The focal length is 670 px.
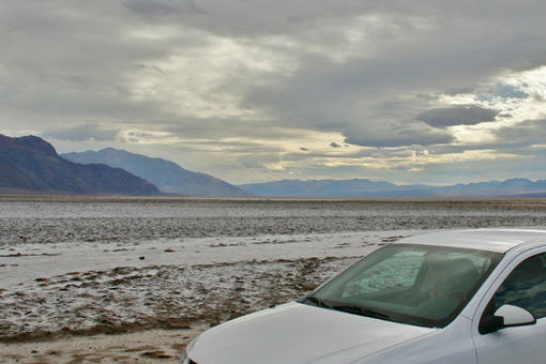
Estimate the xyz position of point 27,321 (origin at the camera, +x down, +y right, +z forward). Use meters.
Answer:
(2.07, -3.61, 10.10)

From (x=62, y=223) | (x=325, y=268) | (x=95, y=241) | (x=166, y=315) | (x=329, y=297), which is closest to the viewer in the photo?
(x=329, y=297)

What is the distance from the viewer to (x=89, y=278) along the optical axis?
14.3 meters

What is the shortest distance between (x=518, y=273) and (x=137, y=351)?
5064 millimetres

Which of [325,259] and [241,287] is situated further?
[325,259]

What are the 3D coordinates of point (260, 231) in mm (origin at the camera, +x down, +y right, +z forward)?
(2282, -543, 30625)

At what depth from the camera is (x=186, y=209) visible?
68.1 metres

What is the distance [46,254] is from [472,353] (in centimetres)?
1770

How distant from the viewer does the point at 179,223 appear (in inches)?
1511

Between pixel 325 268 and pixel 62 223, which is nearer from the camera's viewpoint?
pixel 325 268

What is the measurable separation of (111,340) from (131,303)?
2744 mm

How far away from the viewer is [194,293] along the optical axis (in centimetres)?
1251

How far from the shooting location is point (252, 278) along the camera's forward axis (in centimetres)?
1441

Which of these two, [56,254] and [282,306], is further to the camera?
[56,254]

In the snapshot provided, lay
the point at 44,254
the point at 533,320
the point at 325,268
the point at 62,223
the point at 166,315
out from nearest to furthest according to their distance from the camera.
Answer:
the point at 533,320 → the point at 166,315 → the point at 325,268 → the point at 44,254 → the point at 62,223

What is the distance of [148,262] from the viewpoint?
690 inches

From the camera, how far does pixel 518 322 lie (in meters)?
4.24

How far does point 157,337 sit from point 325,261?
9151 millimetres

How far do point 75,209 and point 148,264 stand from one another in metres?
50.1

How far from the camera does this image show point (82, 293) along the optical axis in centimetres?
1244

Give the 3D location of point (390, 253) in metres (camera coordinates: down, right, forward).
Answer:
(0.58, 0.96, 5.42)

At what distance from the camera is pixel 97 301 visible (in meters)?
11.7

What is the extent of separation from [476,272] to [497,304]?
28 cm
